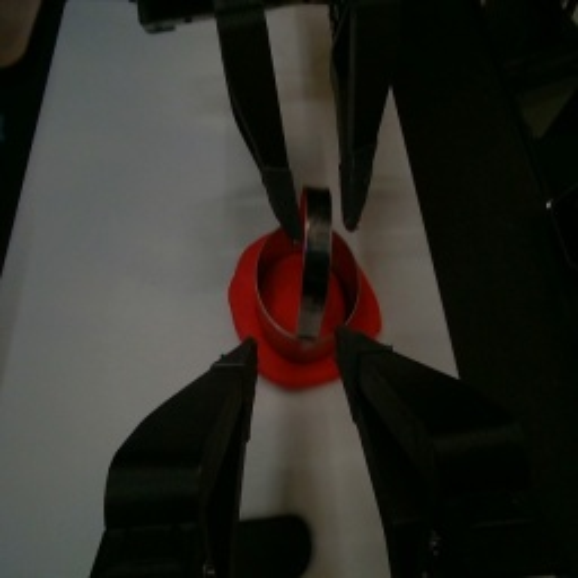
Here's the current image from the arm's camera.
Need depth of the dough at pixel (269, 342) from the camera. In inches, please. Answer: Roughly 7.5 inches.
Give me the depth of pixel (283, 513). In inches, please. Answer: Roughly 6.8 inches.
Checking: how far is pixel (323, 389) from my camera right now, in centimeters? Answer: Roughly 19.6 centimeters.
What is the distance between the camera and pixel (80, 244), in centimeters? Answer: Roughly 21.8 centimeters.
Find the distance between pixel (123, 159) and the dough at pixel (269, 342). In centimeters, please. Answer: Roughly 14.8 centimeters.
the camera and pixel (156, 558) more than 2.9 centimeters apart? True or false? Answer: True.
